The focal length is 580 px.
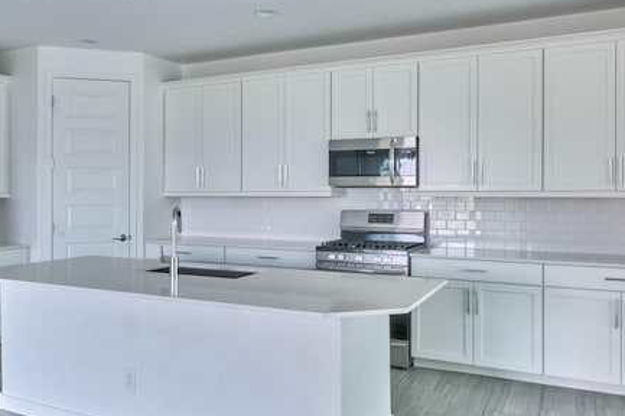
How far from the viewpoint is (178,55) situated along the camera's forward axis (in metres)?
5.52

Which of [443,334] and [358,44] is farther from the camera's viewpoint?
[358,44]

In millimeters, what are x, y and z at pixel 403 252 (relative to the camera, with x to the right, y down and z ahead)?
(677, 329, 4425)

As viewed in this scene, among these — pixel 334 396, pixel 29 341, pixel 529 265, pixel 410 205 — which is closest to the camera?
pixel 334 396

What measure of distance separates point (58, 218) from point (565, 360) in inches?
167

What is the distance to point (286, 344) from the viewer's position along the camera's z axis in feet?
8.84

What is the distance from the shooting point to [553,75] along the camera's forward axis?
423cm

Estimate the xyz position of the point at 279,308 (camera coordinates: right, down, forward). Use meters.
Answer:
(-0.14, 0.42, 2.42)

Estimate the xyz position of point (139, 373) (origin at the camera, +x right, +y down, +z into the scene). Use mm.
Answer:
(-929, 885, 3071)

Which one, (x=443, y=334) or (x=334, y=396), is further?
(x=443, y=334)

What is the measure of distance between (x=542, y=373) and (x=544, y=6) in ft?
8.43

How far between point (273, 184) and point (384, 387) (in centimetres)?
244

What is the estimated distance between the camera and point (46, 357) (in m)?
3.38

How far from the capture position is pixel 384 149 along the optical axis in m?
4.71

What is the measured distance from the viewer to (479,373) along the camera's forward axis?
171 inches

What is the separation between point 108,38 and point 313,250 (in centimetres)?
250

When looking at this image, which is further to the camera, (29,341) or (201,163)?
(201,163)

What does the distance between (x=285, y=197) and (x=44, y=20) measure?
249cm

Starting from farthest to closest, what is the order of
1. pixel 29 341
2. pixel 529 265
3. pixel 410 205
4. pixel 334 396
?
1. pixel 410 205
2. pixel 529 265
3. pixel 29 341
4. pixel 334 396

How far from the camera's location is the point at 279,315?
107 inches

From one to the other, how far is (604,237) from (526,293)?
0.86m

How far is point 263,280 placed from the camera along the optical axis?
10.2ft

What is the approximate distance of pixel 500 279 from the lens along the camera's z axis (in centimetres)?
418
